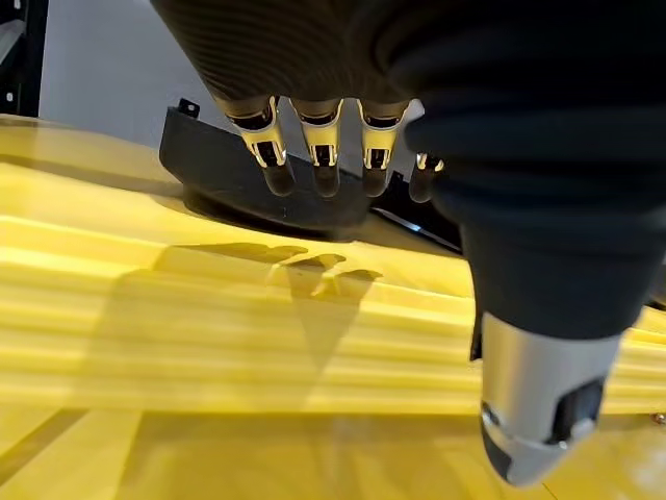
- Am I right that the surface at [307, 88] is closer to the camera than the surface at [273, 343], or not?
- Yes.
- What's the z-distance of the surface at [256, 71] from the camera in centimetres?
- 8.1 cm.
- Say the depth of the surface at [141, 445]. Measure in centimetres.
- 18.0 cm.
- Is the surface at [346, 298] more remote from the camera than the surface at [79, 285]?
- Yes.
